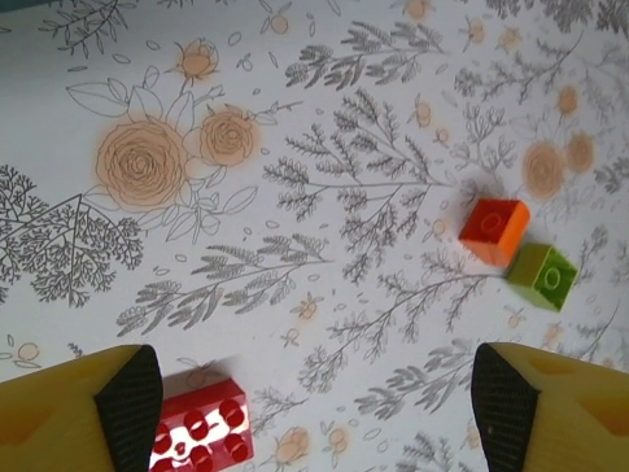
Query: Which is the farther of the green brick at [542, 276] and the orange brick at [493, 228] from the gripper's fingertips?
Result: the green brick
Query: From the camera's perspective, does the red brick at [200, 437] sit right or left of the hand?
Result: left
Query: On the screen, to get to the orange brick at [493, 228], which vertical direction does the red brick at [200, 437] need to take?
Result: up
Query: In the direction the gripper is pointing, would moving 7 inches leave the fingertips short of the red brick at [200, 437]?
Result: no
